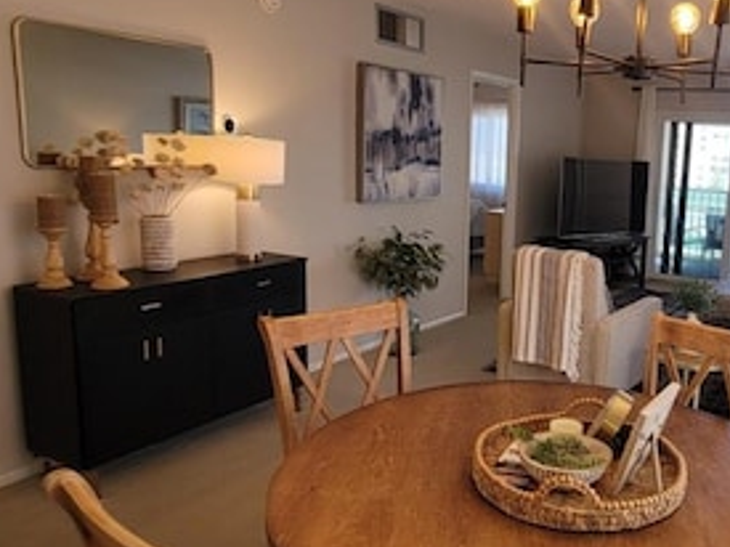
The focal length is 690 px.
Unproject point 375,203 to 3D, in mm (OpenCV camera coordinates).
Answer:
(109, -470, 4707)

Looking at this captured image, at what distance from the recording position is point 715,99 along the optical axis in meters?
6.50

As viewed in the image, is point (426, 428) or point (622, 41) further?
point (622, 41)

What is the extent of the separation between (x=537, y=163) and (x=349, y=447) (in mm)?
5463

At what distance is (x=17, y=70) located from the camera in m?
3.04

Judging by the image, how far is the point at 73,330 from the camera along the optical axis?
2912 millimetres

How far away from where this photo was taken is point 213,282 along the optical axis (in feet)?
11.1

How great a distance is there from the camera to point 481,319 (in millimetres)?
5574

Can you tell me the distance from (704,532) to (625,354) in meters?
2.05

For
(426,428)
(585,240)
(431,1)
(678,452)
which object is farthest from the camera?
(585,240)

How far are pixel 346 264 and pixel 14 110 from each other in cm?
205

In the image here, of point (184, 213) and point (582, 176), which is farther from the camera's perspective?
point (582, 176)

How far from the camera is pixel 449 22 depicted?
16.5 feet

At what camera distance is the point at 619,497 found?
124 centimetres

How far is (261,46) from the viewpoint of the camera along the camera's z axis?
3.90 meters

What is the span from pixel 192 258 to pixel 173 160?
1.93 feet

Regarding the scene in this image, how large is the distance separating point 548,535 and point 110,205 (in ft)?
7.91

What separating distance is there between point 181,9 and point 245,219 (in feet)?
3.35

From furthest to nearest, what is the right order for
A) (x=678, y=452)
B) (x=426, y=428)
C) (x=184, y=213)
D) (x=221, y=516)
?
1. (x=184, y=213)
2. (x=221, y=516)
3. (x=426, y=428)
4. (x=678, y=452)

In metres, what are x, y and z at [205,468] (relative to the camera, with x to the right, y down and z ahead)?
(-0.62, 0.83, 3.22)

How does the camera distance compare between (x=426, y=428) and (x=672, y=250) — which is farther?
(x=672, y=250)

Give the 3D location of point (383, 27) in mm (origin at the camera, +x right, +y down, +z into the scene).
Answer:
(152, -1590, 4535)

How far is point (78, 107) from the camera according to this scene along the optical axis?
322 cm
